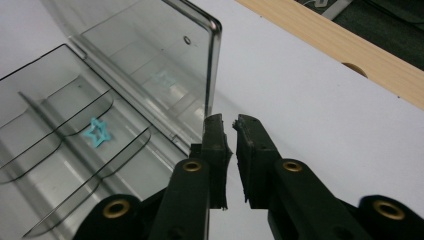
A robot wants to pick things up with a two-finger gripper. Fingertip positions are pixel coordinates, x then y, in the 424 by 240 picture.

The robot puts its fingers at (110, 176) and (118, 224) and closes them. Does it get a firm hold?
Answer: No

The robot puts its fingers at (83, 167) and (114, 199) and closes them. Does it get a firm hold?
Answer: Yes

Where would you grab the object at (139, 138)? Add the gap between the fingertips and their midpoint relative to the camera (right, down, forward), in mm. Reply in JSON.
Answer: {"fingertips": [[97, 167], [115, 185]], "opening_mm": 25, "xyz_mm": [-94, 50, 195]}

